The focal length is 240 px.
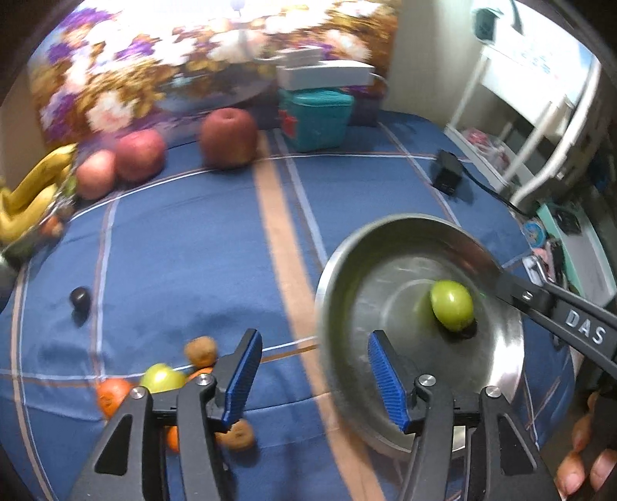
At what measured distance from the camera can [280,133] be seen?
314 millimetres

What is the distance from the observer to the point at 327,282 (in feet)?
0.58

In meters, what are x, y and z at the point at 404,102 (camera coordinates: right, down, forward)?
(0.206, -0.379, 0.401)

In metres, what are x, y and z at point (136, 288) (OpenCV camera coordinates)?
(-0.170, 0.016, 0.182)

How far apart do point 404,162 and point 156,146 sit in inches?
13.98

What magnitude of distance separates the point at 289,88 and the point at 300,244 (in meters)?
0.19

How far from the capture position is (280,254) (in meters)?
0.22

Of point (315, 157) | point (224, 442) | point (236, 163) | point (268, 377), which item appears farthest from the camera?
point (315, 157)

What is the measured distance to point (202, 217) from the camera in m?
0.22

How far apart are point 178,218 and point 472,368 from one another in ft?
1.14

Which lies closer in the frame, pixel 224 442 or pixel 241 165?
pixel 224 442

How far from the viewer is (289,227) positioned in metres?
0.23

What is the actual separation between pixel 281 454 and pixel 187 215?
0.24 m

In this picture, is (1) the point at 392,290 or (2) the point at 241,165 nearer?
(1) the point at 392,290

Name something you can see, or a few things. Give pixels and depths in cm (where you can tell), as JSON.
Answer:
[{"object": "flowered panel", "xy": [127, 73]}, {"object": "blue checked bedspread", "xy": [185, 239], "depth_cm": 21.1}, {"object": "dark fruit", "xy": [80, 299]}]

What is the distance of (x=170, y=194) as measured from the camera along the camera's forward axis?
235mm

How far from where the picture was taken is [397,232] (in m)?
0.22

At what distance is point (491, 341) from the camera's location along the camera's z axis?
201mm
